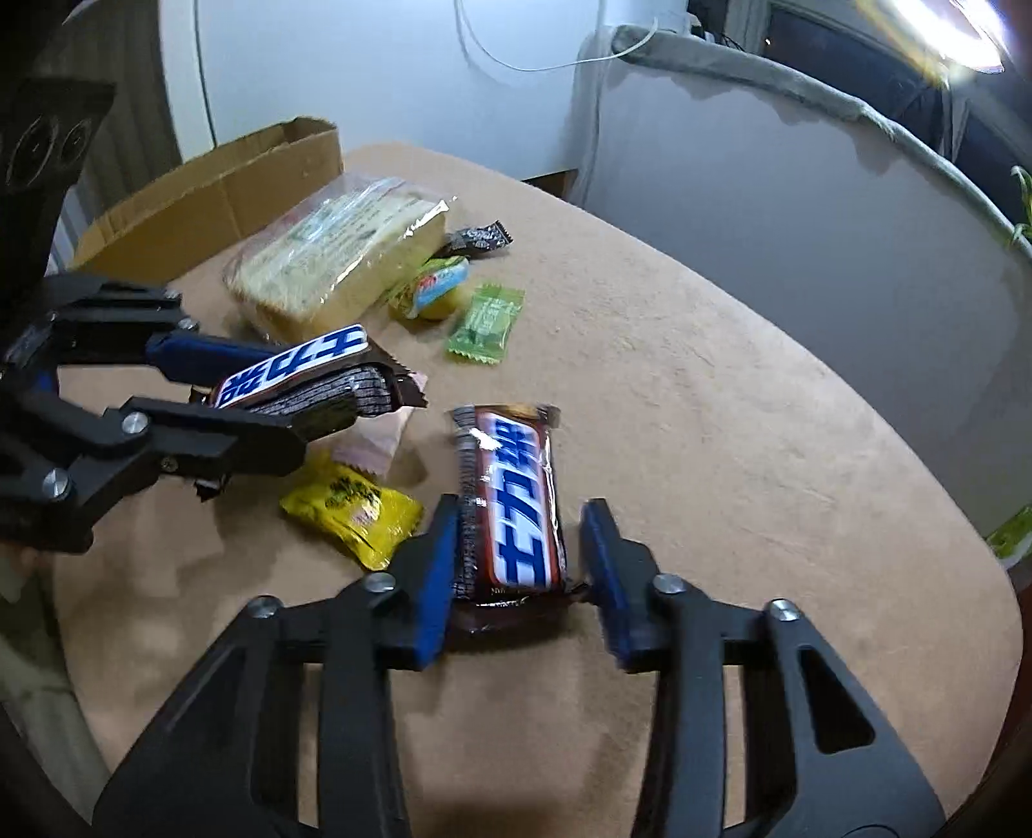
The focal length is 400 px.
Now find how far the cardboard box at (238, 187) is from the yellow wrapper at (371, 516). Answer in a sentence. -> That's roughly 10.6 inches.
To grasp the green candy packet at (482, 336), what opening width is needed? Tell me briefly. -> About 0.9 inches, judging by the image.
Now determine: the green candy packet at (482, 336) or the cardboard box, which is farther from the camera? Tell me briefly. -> Looks like the cardboard box.
